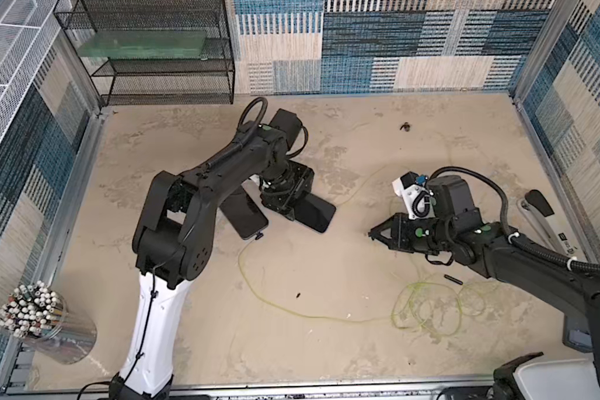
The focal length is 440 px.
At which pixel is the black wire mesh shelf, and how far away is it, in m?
(151, 38), 1.078 m
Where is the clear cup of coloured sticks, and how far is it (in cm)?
(35, 313), 68.4 cm
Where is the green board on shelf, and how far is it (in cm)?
(93, 44), 104.8 cm
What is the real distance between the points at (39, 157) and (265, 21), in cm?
61.3
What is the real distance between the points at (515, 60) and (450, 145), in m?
0.308
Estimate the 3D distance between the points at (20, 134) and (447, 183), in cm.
85.5
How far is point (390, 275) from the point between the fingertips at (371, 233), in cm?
10.9
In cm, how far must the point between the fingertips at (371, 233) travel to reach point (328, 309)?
17.1
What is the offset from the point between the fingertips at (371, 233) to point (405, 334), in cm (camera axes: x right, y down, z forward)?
5.7, 18.4, -4.3
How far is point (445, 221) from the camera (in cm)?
70.3
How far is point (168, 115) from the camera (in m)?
1.204
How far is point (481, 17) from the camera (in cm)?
109.5
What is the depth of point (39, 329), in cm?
68.7
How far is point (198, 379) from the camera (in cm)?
79.4
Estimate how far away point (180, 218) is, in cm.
60.9
